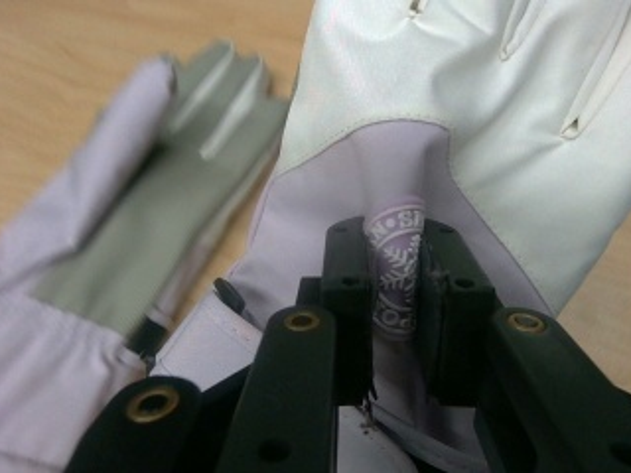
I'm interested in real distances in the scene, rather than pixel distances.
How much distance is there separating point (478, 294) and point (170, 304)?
168 mm

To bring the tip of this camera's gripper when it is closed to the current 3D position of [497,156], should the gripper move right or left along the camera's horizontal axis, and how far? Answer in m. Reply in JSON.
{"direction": "right", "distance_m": 0.035}

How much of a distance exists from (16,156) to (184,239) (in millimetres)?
161

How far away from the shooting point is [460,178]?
0.114m

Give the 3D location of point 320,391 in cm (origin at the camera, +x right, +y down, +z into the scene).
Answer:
(0.1, 2.0, 5.5)

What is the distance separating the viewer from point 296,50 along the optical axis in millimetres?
301

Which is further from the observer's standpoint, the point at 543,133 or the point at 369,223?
the point at 543,133

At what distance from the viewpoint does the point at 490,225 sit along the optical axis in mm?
113

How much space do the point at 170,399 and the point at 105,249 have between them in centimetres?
16.8

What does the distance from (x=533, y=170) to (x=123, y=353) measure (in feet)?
0.579

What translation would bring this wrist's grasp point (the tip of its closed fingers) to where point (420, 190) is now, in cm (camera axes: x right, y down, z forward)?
(0.7, -1.7, -1.5)

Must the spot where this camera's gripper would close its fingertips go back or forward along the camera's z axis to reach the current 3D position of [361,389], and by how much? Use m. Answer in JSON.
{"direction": "back", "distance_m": 0.032}

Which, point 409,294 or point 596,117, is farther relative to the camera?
point 596,117

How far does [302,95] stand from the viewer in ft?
0.387

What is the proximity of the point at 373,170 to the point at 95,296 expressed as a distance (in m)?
0.156

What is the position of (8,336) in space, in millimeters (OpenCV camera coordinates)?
(-131, 43, 193)

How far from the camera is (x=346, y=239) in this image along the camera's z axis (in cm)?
9.3

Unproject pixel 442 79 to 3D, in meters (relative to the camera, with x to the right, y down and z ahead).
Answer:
(0.032, -0.040, 0.106)

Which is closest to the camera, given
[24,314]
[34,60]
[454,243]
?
[454,243]

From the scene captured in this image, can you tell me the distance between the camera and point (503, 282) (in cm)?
11.0

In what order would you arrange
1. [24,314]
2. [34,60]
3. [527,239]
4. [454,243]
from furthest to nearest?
[34,60]
[24,314]
[527,239]
[454,243]

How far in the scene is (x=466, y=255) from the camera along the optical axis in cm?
8.3

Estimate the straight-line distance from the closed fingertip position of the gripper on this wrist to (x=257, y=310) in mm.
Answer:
42

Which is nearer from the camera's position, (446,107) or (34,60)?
(446,107)

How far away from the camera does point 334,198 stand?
4.36 inches

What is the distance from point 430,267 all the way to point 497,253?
0.038 meters

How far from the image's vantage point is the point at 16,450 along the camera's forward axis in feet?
0.557
